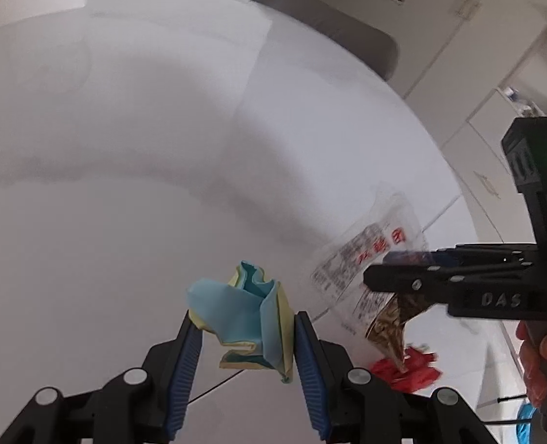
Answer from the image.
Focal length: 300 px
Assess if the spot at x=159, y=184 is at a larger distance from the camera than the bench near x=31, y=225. yep
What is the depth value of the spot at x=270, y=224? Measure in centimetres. about 30.5 cm
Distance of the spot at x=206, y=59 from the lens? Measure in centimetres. about 45.2 cm
